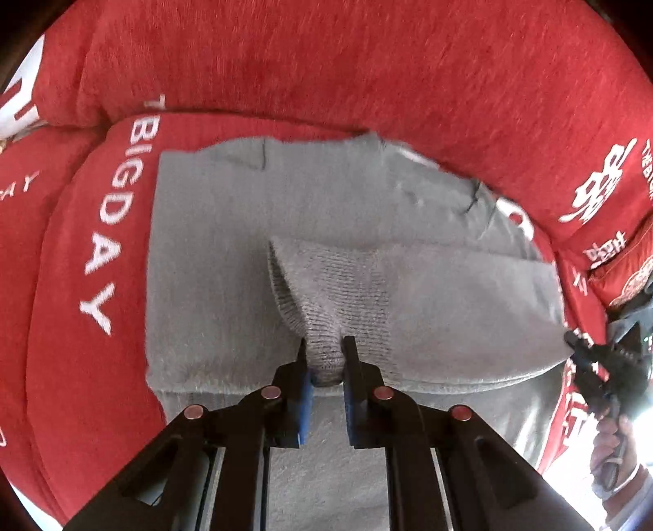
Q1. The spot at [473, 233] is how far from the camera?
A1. Roughly 22.7 centimeters.

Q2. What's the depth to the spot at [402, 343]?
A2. Roughly 15.2 centimeters.

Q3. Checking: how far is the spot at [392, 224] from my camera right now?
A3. Roughly 19.2 centimeters.

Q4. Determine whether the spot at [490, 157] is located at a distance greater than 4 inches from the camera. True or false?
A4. True.

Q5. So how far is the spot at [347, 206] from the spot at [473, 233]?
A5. Roughly 14.2 centimeters.

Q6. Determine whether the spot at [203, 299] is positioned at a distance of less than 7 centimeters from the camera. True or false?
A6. False.

